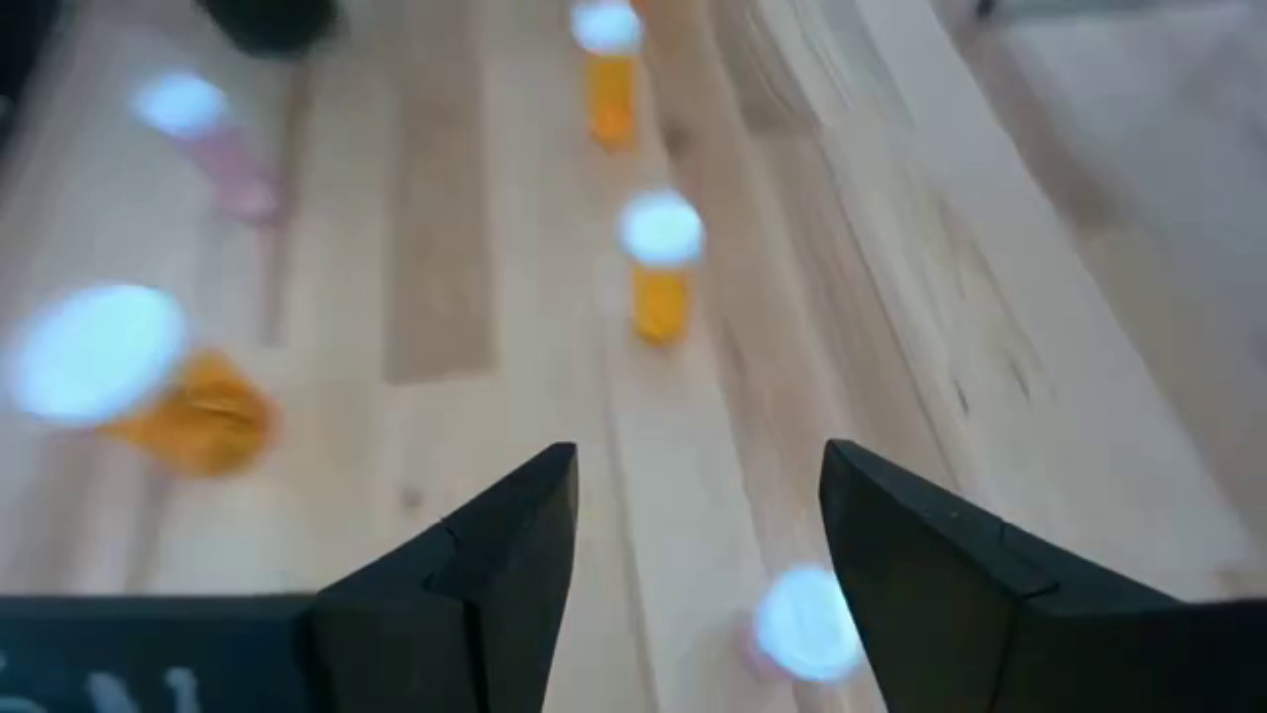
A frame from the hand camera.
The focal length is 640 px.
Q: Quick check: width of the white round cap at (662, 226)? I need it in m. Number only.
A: 0.028
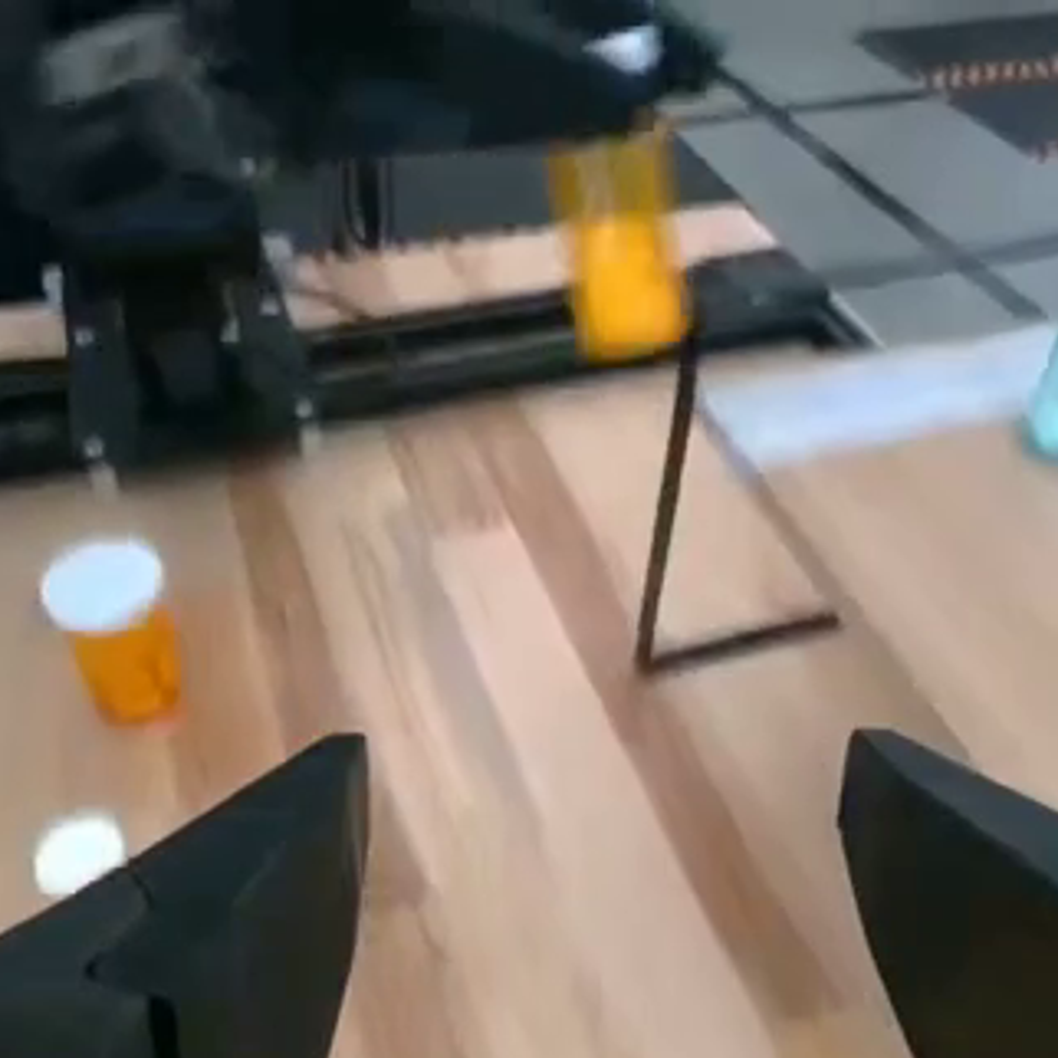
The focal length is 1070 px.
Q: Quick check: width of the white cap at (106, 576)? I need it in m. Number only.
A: 0.047
